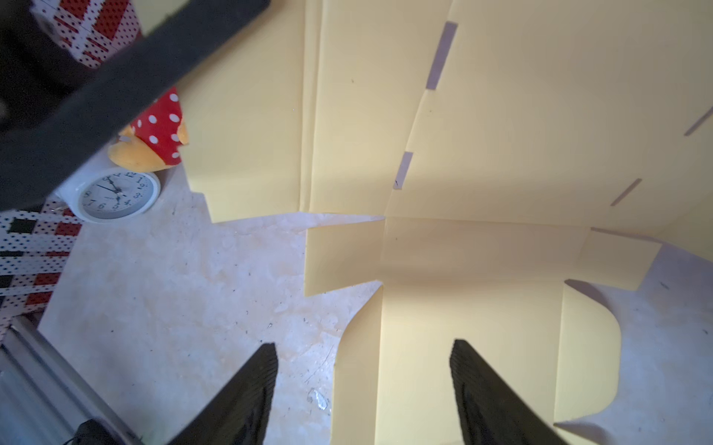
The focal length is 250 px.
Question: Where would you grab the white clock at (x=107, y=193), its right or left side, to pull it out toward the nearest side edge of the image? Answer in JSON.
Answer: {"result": "left"}

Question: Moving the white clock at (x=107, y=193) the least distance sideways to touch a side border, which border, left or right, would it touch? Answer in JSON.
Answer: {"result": "left"}

